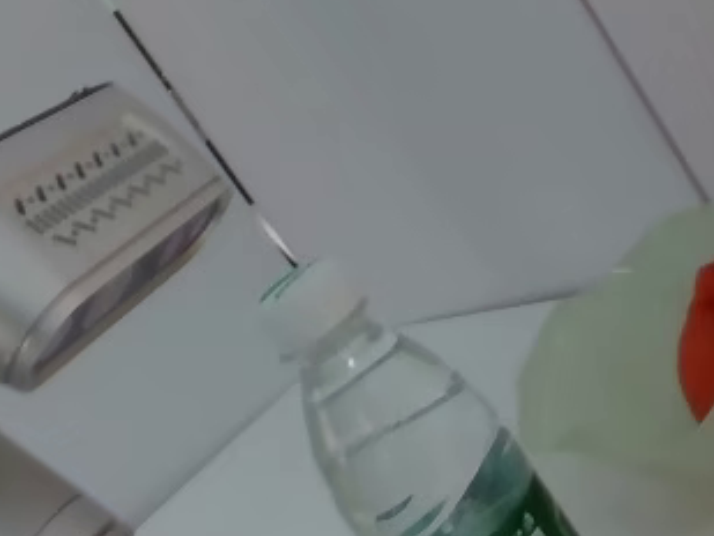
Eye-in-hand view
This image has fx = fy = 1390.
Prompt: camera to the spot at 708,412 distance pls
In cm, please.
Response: Its depth is about 47.4 centimeters.

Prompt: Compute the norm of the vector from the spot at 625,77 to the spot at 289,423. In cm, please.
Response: Best guess: 37.4 centimeters.

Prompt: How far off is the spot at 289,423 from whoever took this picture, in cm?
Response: 95.6 centimeters or so.

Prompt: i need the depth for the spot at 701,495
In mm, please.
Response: Approximately 546 millimeters.

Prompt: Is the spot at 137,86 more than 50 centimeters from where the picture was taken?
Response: yes

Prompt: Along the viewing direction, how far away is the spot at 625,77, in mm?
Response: 699 millimeters, roughly.

